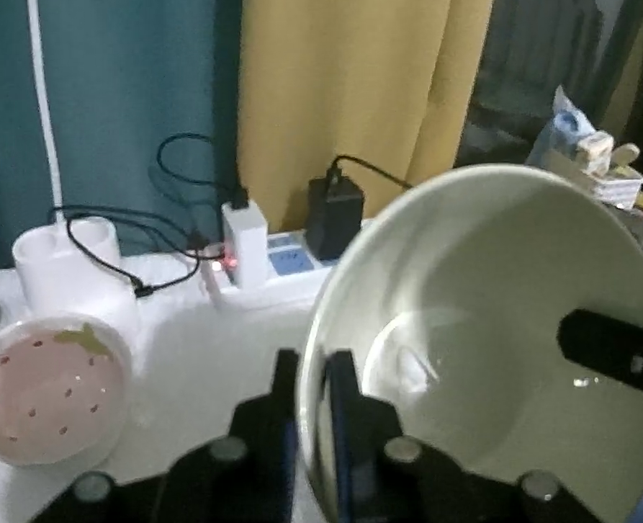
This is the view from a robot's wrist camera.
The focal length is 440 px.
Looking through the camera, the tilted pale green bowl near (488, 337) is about 15cm away.
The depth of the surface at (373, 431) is 8cm.
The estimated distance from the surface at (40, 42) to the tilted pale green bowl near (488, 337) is 33cm.
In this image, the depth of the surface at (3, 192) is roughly 31cm.
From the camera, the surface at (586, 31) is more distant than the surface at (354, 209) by 45cm.
